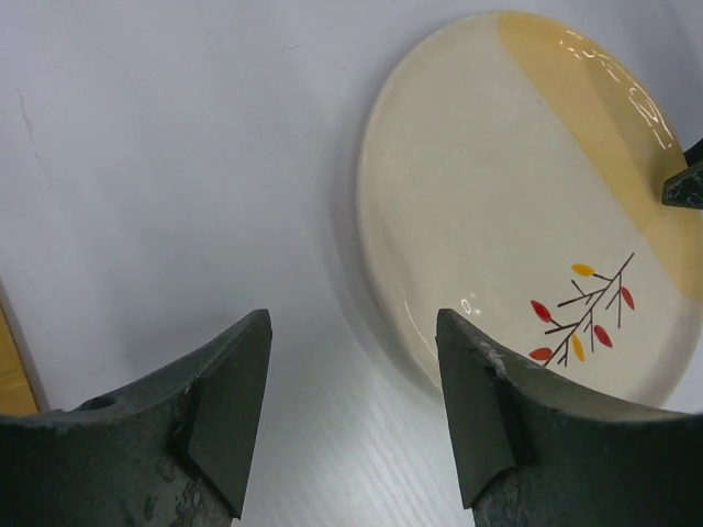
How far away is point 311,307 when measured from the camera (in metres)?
0.160

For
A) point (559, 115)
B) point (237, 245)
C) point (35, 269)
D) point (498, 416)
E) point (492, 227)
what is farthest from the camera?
point (559, 115)

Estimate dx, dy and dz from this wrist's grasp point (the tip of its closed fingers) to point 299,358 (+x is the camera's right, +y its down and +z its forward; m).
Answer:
(-0.014, 0.012, 0.006)

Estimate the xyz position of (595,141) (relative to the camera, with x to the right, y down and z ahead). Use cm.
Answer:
(12.9, -6.7, 21.8)

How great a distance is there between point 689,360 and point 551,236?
0.101 m

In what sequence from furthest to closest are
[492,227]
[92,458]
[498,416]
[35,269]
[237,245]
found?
[492,227], [237,245], [35,269], [498,416], [92,458]

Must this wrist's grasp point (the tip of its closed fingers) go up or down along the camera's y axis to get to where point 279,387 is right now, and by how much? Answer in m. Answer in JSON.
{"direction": "down", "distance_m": 0.021}

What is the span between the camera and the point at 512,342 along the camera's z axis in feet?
0.601

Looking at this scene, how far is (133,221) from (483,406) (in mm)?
120

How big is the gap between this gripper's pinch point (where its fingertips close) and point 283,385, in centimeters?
2.8

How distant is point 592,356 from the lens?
0.651ft

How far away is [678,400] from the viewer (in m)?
0.223

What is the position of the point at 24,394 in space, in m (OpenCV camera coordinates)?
(-0.094, 0.036, 0.128)

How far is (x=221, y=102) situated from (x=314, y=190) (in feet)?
0.154

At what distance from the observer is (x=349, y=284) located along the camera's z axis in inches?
6.55

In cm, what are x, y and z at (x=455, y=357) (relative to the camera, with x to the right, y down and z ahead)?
(3.0, 2.4, 12.1)

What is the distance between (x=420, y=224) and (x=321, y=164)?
46 mm

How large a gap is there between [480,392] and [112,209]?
12.4 cm

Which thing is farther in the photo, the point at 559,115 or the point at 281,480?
the point at 559,115

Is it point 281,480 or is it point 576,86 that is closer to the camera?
point 281,480

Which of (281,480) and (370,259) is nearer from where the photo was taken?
(281,480)

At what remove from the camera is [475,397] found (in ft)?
0.332

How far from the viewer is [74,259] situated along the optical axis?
0.438 feet

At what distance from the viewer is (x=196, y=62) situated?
159 mm

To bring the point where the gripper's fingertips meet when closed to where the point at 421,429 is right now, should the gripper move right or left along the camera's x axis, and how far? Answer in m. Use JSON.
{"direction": "right", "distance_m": 0.031}

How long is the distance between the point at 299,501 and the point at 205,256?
0.291 ft

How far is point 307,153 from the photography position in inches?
6.63
